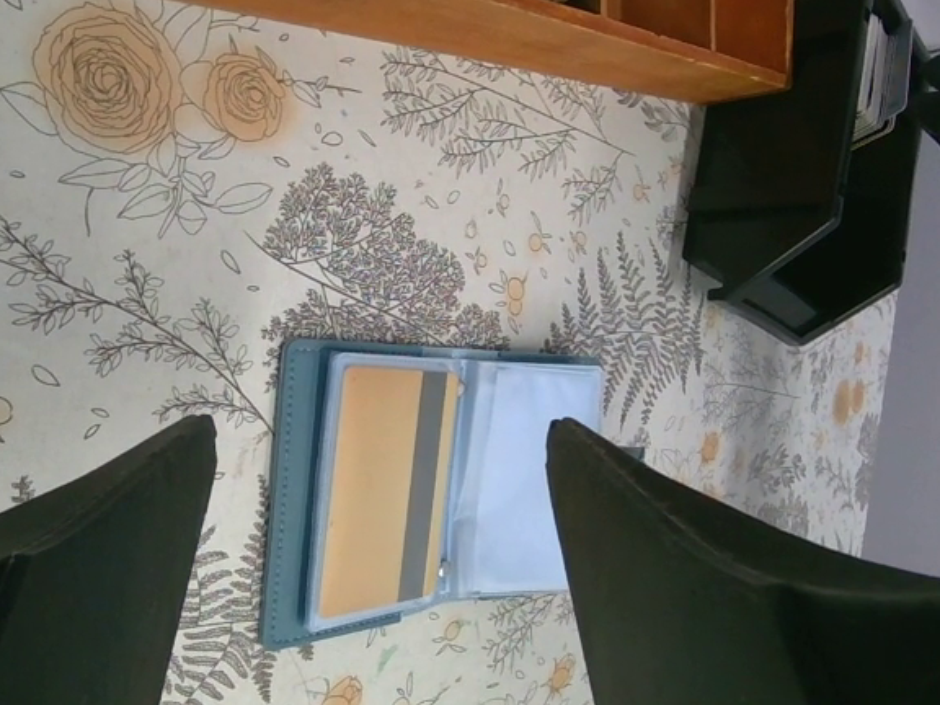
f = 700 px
Q: Camera-to-card seen at x=395, y=421 range?
Options: 4.6 in | 9.7 in
A: 9.7 in
Q: Please estimate the real-world length of the card seen at x=395, y=421, taking its longest visible dimension.
Options: 0.8 in | 0.4 in | 3.4 in | 1.6 in
A: 3.4 in
